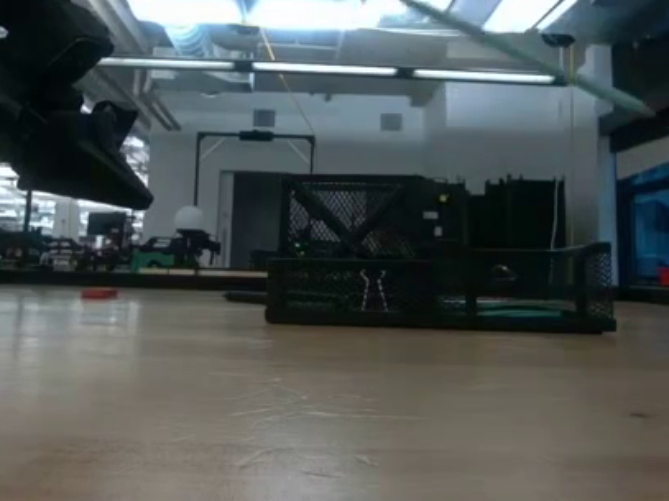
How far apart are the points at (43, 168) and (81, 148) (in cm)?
2.9
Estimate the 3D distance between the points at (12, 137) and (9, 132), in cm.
0.4
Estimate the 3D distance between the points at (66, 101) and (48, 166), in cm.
5.7
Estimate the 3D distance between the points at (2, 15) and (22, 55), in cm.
5.8
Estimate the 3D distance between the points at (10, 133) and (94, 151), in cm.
4.9
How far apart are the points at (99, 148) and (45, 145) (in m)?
0.04
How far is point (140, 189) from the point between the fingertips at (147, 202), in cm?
1.0
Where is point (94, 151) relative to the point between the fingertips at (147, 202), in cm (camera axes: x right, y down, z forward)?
-3.1, -3.3, -1.3
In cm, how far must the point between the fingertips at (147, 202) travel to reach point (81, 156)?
5.1
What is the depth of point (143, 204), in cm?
36.1
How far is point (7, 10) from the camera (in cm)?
37.1
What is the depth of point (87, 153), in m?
0.35
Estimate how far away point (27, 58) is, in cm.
34.0
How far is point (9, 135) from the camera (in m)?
0.32
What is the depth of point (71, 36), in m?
0.33
